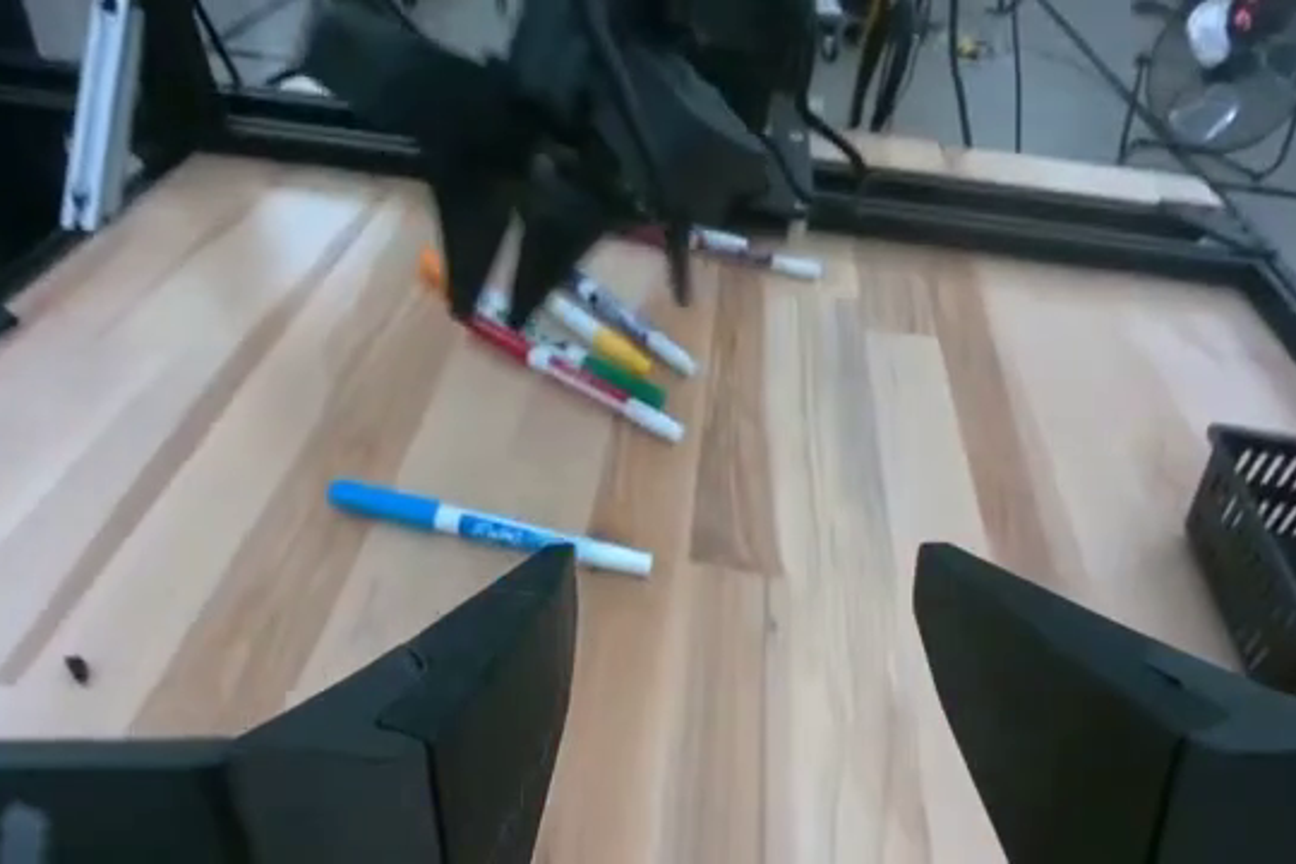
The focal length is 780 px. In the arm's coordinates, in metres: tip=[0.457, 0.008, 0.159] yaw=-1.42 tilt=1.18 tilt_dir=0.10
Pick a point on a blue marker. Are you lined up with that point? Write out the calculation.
Blue marker: at (478, 529)
Where the gripper would land if lowered straight down: below the image
Error right in the image ≈ -0.067 m
Error up in the image ≈ 0.137 m
Image right, in the arm's axes = (cos(yaw), sin(yaw)) = (cos(-1.42), sin(-1.42)) = (0.150, -0.989)
Image up, in the arm's axes = (-sin(yaw), cos(yaw)) = (0.989, 0.150)
Move = error right × image right + error up × image up = -0.067 × (0.150, -0.989) + 0.137 × (0.989, 0.150) = (0.125, 0.087) m
Goal = tip + move = (0.457, 0.008) + (0.125, 0.087) = (0.582, 0.095) m
Length of the move = √(0.125² + 0.087²) = 0.152 m
Lined up (within 0.02 m)? 0.152 ≥ 0.02, so no
